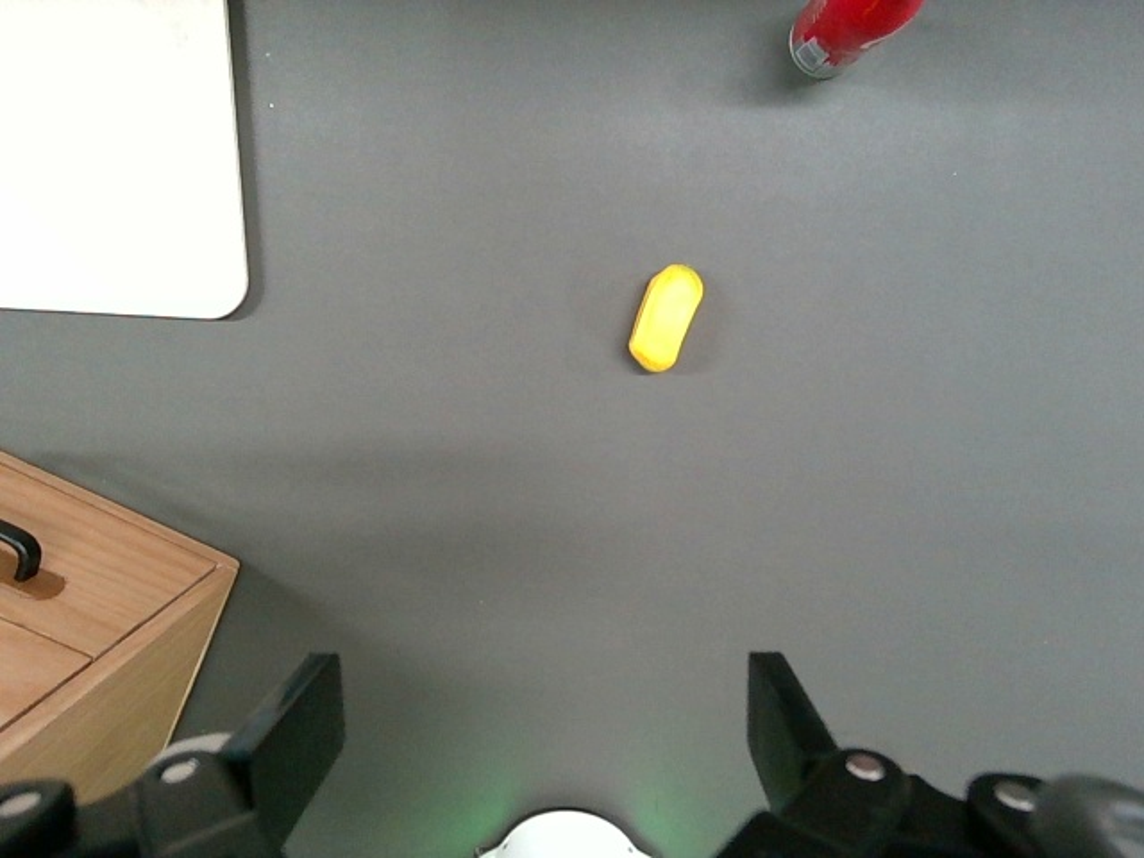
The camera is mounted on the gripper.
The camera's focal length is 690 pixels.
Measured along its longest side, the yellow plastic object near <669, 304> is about 3.1 inches.
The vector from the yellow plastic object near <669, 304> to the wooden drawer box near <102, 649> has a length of 18.5 inches.
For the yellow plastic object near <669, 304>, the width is 1.5 inches.
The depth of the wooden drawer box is 18.8 inches.
